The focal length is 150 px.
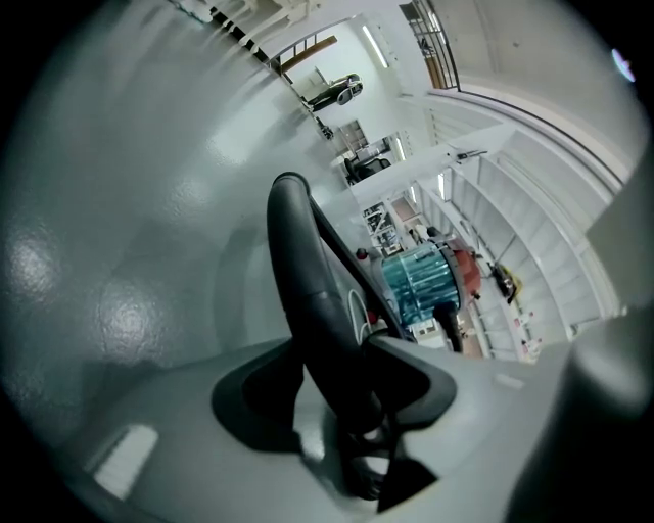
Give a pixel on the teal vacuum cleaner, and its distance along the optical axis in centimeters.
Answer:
(423, 287), 47.6 centimeters

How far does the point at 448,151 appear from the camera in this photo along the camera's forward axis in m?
1.191

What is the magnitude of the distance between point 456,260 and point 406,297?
8.48 inches

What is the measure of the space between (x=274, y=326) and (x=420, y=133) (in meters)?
6.223

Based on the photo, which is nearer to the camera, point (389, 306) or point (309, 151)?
point (389, 306)

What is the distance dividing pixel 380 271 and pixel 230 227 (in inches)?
20.22

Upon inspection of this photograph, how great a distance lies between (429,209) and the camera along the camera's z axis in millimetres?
1509

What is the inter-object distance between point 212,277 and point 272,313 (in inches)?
3.54

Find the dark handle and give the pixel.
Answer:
(306, 276)

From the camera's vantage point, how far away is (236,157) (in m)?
0.234

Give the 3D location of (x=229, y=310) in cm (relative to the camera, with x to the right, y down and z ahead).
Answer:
(-10.9, 5.2, 14.6)

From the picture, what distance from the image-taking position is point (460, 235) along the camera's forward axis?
985 mm

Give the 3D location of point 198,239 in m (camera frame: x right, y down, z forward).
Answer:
(-0.146, -0.025, 0.139)

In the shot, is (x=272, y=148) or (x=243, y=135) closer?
(x=243, y=135)

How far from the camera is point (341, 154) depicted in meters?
4.539

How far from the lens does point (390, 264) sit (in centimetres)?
58.1

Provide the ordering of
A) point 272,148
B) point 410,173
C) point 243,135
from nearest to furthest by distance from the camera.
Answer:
point 243,135, point 272,148, point 410,173

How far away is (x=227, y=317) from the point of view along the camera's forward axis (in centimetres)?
14.0

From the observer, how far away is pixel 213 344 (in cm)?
11.5
